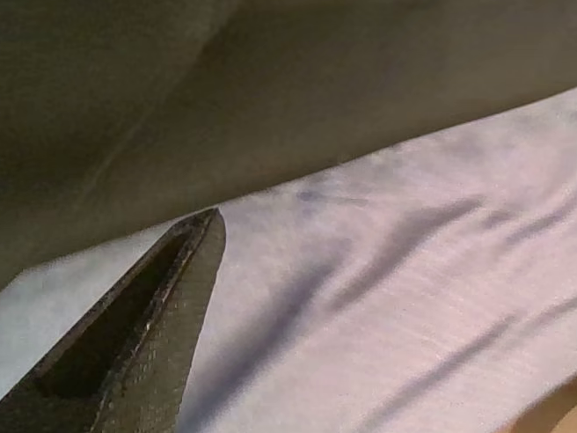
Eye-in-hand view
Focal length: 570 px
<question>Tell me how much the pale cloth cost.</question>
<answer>The photo doesn't show what the pale cloth cost, so I can't tell.</answer>
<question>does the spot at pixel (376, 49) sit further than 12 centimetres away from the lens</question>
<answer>yes</answer>
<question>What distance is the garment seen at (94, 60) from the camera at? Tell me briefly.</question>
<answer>Depth: 18.4 centimetres.</answer>
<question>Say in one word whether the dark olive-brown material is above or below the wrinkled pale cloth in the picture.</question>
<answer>Above</answer>
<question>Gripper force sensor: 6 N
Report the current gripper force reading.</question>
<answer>The gripper force sensor reads 6 N.</answer>
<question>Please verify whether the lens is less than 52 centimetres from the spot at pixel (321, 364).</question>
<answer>yes</answer>
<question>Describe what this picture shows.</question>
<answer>A close-up shows a dark gripper finger pointing up at the edge of a dark olive-brown material, with wrinkled pale cloth behind it and a bit of tan surface in the bottom right corner.</answer>
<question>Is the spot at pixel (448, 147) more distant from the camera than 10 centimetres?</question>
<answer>yes</answer>
